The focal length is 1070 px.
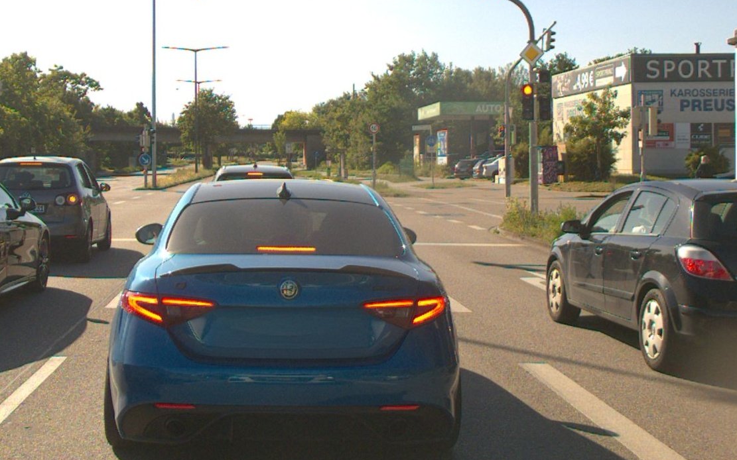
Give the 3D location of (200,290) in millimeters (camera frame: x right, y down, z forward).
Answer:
(-792, 271, 5006)

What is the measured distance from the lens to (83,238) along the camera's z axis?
15974 millimetres

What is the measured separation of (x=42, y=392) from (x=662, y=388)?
4335 mm

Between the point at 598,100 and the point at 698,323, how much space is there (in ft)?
157

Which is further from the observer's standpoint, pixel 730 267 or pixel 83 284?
pixel 83 284

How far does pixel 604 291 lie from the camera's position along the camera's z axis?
391 inches

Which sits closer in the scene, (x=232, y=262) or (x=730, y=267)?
(x=232, y=262)

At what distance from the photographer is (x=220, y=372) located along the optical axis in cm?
492

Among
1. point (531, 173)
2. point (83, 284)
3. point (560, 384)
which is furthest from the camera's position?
point (531, 173)

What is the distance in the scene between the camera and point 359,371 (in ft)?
16.4

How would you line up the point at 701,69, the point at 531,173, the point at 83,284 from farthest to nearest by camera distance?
1. the point at 531,173
2. the point at 701,69
3. the point at 83,284

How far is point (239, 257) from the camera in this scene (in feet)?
16.8

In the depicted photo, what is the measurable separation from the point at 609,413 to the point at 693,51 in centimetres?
5334

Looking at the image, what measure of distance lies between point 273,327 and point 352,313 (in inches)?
15.0

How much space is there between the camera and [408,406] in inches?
200

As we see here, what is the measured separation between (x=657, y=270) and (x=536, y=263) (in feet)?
30.0

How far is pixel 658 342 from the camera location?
8.65 metres

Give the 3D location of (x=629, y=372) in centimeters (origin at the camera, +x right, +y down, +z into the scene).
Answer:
(199, 103, 843)

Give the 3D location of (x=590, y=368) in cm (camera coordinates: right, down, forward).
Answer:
(173, 103, 864)

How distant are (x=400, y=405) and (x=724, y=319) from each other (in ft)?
12.6

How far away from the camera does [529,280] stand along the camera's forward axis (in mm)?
15147

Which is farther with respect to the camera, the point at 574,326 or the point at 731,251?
the point at 574,326

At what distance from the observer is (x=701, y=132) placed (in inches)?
2258
